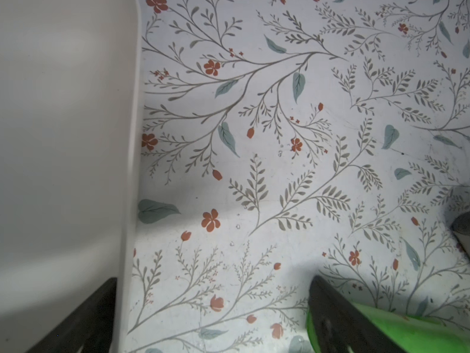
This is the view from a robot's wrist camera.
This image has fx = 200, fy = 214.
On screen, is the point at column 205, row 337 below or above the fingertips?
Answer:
Below
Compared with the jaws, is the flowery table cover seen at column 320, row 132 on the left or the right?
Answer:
Right
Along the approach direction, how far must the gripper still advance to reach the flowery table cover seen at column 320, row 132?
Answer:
About 13.5cm
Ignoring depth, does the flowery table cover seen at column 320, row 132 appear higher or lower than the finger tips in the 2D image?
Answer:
Higher
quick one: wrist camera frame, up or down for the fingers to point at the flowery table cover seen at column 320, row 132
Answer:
Up
